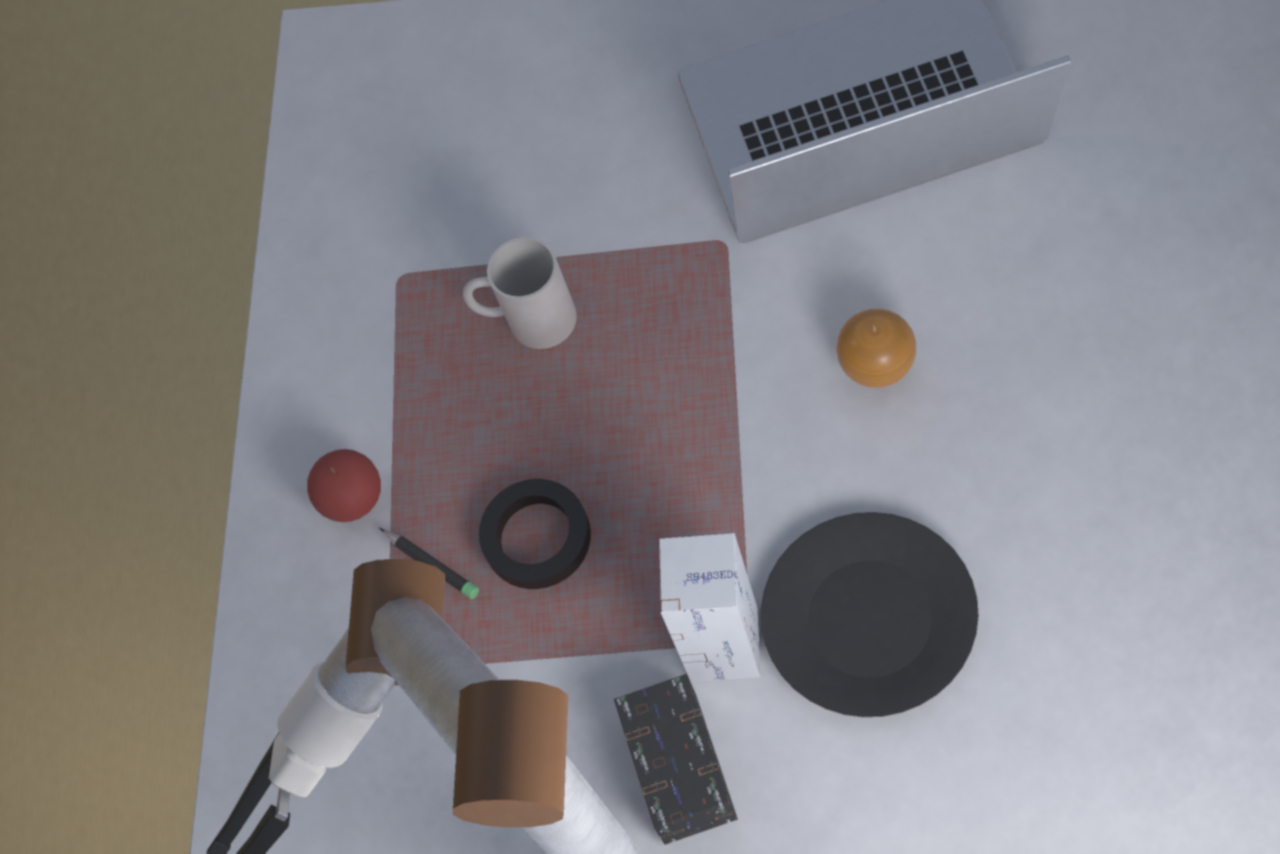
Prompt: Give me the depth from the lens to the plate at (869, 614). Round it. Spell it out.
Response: two hundred one centimetres

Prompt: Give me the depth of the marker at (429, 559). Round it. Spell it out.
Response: two hundred ten centimetres

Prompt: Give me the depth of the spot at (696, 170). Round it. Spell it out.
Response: two hundred twenty-seven centimetres

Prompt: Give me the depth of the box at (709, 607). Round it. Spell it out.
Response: one hundred eighty-three centimetres

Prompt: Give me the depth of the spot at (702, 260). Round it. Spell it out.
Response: two hundred twenty-two centimetres

